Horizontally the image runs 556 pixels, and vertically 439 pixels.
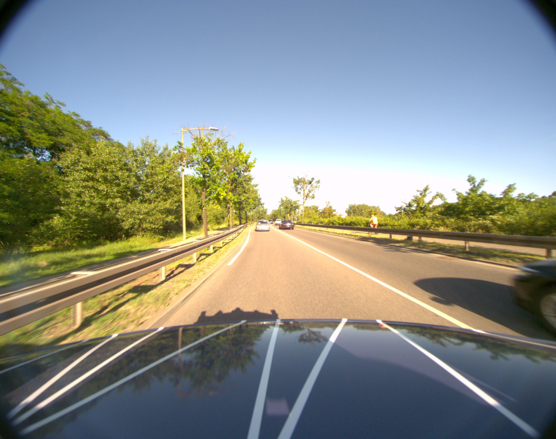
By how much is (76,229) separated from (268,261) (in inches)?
492

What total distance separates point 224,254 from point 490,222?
44.9 feet

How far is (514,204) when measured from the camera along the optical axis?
1019 centimetres

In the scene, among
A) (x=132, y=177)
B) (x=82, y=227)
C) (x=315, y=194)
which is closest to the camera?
(x=82, y=227)

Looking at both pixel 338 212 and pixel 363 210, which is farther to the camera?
pixel 338 212

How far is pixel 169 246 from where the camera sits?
12178mm

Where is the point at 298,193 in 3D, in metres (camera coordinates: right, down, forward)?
(3.31, -4.97, 34.29)

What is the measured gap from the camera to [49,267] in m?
6.41

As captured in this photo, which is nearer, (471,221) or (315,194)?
(471,221)

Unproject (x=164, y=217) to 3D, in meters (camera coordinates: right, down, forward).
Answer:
(-8.62, -0.32, 14.69)

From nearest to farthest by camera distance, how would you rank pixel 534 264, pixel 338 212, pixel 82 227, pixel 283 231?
pixel 534 264 → pixel 82 227 → pixel 283 231 → pixel 338 212

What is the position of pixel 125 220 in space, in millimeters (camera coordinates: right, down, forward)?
(-9607, -86, 12223)

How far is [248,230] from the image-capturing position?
26.6m

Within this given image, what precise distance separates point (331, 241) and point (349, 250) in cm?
377

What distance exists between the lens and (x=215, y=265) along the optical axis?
6699mm

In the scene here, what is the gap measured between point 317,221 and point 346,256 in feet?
105

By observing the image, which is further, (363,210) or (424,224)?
(363,210)

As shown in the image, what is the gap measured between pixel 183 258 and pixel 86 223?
12496 millimetres

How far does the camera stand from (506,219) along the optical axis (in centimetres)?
981

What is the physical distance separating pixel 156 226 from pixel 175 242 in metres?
1.59

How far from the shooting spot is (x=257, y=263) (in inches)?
288

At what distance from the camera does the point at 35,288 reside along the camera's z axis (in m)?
4.76

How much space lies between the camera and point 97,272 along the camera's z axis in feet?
19.9
